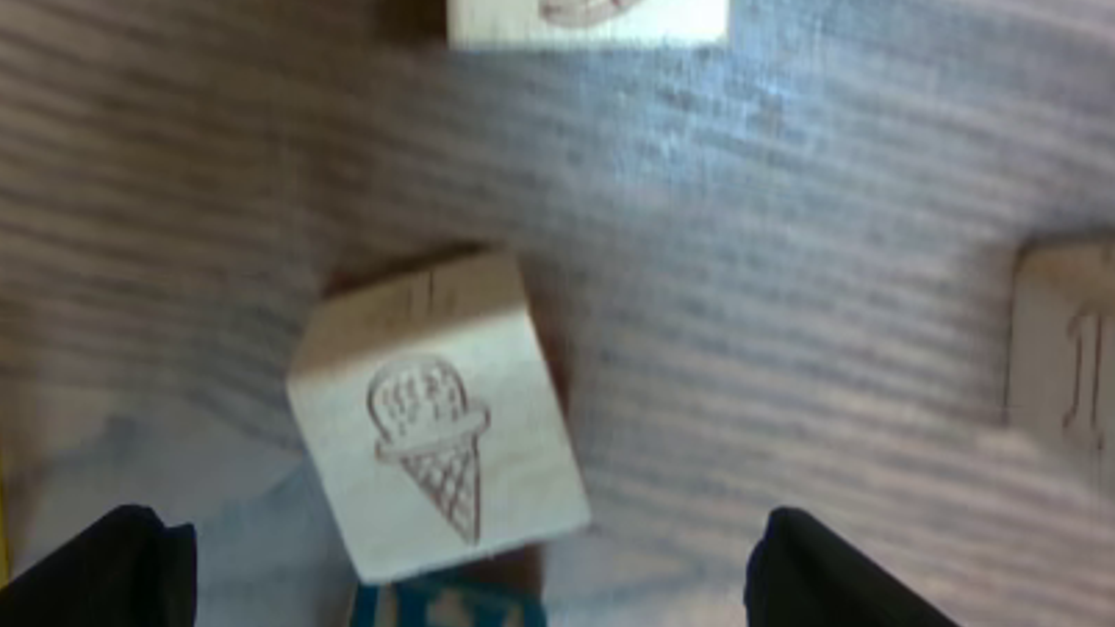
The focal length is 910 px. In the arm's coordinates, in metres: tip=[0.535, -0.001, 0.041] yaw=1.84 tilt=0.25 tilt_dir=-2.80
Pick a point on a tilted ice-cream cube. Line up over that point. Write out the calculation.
Tilted ice-cream cube: at (431, 434)
Spot straight below the gripper: (432, 502)
Offset right in the image ~ 0.000 m
Offset up in the image ~ 0.009 m
Image right, in the arm's axes = (cos(yaw), sin(yaw)) = (cos(1.84), sin(1.84)) = (-0.266, 0.964)
Image up, in the arm's axes = (-sin(yaw), cos(yaw)) = (-0.964, -0.266)
Move = offset right * image right + offset up * image up = 0.000 * (-0.266, 0.964) + 0.009 * (-0.964, -0.266) = (-0.009, -0.002) m
New position = tip + move = (0.535, -0.001) + (-0.009, -0.002) = (0.526, -0.003) m
Distance to move = sqrt((-0.009)**2 + (-0.002)**2) = 0.009 m
Lined up before moving (within 0.02 m)? 0.009 < 0.02, so yes
